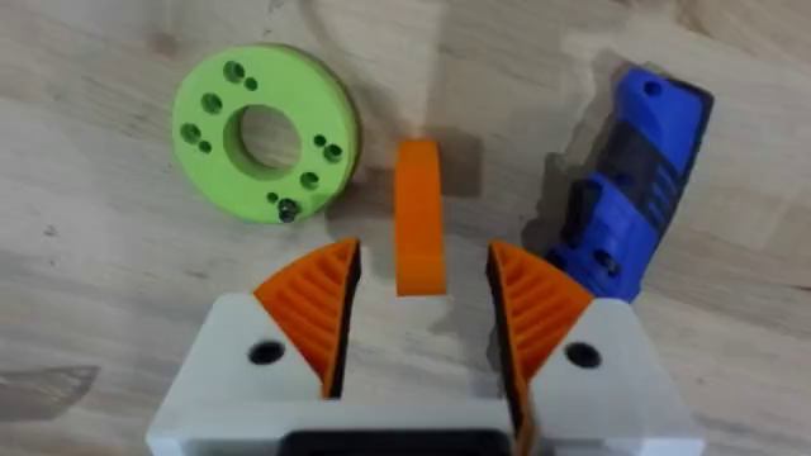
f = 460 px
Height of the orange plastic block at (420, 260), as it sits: 8.9 centimetres
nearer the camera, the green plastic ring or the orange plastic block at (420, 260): The orange plastic block
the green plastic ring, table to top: 2.2 centimetres
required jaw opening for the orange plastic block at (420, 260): 1.9 centimetres
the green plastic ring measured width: 8.8 centimetres
